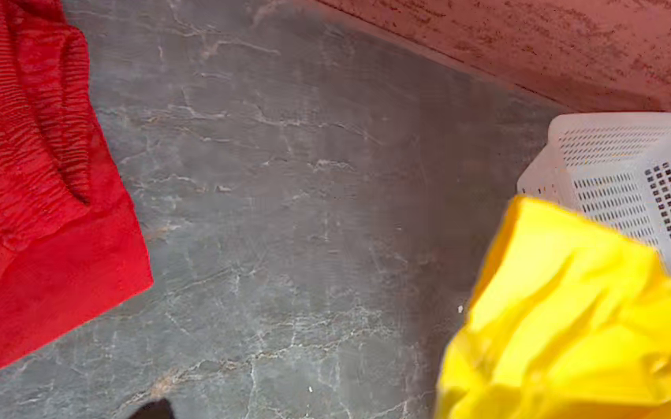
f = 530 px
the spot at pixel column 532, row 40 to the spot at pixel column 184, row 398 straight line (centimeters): 51.3
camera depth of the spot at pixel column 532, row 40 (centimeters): 62.3
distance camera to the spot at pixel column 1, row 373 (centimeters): 38.3
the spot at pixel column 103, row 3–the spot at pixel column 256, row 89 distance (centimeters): 13.8
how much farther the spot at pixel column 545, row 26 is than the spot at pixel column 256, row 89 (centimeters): 8.4
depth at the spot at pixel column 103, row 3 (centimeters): 47.3
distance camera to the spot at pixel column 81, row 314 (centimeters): 39.4
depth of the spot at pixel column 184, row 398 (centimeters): 42.0
